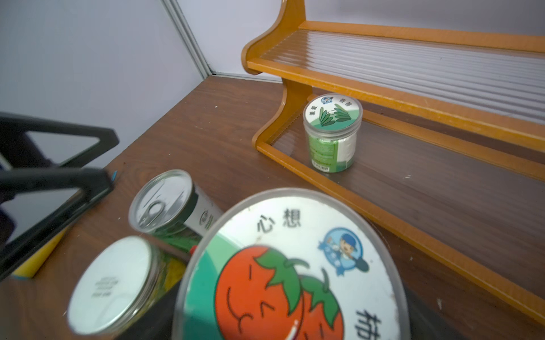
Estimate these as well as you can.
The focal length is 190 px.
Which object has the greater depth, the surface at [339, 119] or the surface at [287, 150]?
The surface at [287, 150].
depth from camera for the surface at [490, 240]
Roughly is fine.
Approx. 23cm.
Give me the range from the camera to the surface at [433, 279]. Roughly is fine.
Approx. 23cm.
